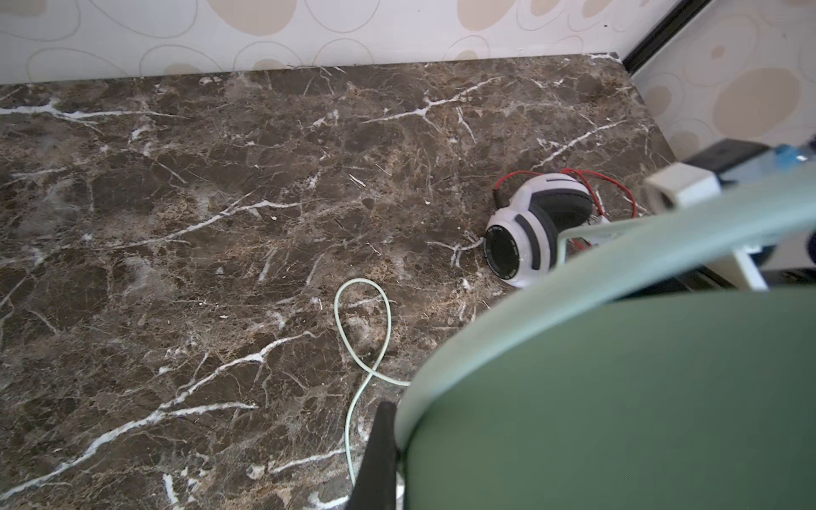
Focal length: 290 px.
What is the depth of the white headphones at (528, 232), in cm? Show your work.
Physical span ≈ 14.6 cm
Edge pixels: (497, 275), (570, 177)
Span in the image = √((570 − 497)² + (275 − 177)²) = 122 px
Depth = focal length × physical span / span in the image = 290 × 14.6 / 122 = 34.7 cm
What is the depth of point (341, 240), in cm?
37.1
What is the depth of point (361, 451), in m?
0.07
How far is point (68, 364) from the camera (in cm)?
27.7
